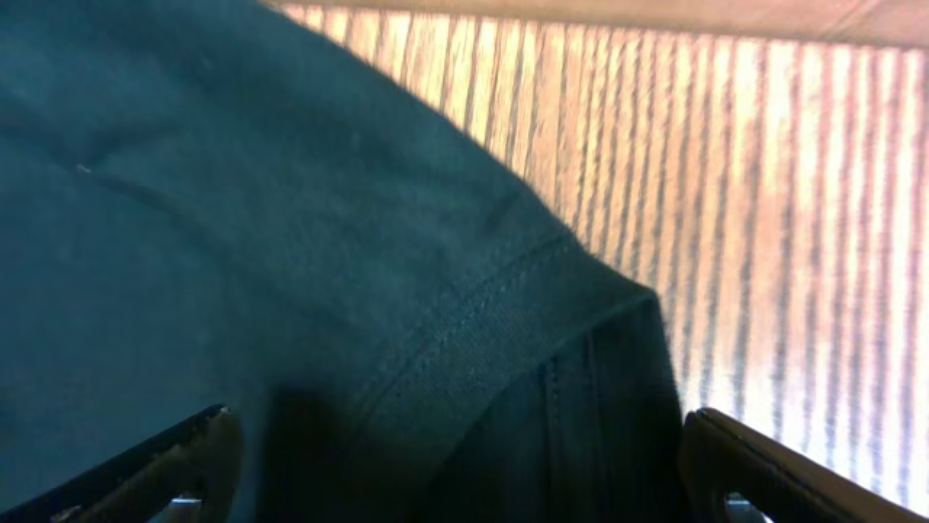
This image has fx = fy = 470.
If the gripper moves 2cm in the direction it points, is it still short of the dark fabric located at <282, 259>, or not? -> yes
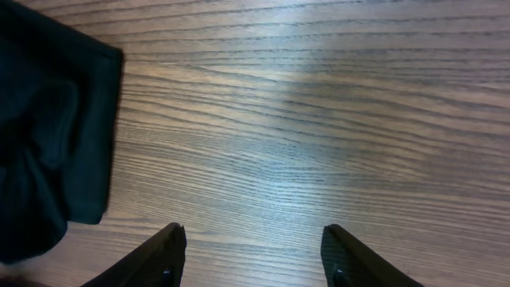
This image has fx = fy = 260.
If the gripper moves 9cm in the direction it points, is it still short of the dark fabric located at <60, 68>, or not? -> yes
